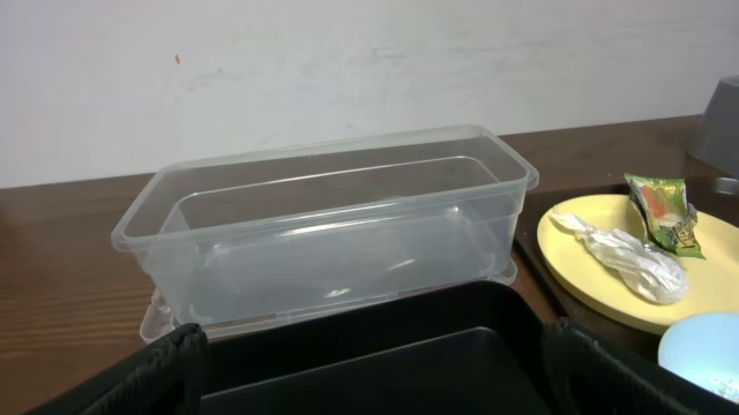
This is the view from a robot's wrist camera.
Operator: Would the part of the light blue bowl @ <699, 345> be in the half of this photo touching the neighbouring image if the neighbour went on the left?
1: no
2: yes
Robot: 1
Operator: If you push the light blue bowl @ <699, 345> toward the centre of the photo, on which side of it are you, right or left?
1: left
2: right
Robot: 2
